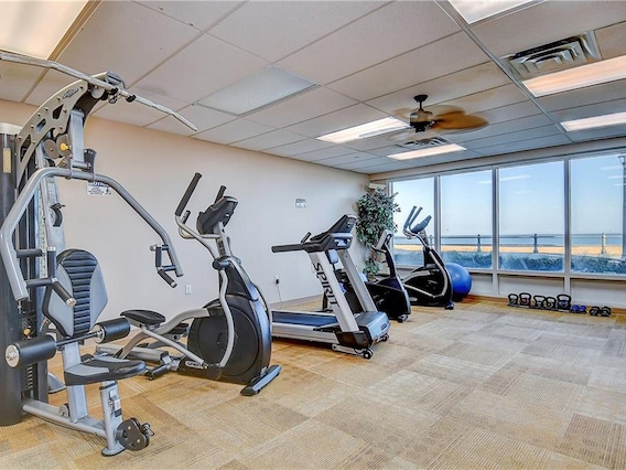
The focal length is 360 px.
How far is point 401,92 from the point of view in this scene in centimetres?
362

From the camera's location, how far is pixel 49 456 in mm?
1958

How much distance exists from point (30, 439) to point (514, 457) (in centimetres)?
279

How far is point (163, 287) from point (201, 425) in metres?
2.68

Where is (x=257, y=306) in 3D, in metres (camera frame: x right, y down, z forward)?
(-0.47, 0.59, 3.02)

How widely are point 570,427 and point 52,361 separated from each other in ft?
14.4

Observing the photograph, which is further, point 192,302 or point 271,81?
point 192,302

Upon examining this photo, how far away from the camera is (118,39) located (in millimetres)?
2468

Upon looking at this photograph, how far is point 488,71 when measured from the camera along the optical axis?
3.21 meters

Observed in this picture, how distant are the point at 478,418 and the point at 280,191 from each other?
461cm

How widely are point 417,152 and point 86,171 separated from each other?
5422 mm

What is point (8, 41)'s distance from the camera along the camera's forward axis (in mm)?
2450

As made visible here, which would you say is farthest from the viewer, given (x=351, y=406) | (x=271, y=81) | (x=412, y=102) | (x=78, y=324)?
(x=412, y=102)

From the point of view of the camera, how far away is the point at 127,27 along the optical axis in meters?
2.33

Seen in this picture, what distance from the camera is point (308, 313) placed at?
471cm

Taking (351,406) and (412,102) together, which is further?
(412,102)

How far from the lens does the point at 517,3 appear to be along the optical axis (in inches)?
90.4

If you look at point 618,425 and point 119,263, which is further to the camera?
point 119,263

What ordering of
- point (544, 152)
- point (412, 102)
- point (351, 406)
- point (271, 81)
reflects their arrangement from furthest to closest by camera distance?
point (544, 152)
point (412, 102)
point (271, 81)
point (351, 406)

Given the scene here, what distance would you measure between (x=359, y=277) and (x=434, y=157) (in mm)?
3301

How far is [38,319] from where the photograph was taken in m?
2.34

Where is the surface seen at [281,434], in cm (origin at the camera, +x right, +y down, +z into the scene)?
(-20, 122, 222)

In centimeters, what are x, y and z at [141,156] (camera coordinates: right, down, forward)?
(-215, -98, 446)
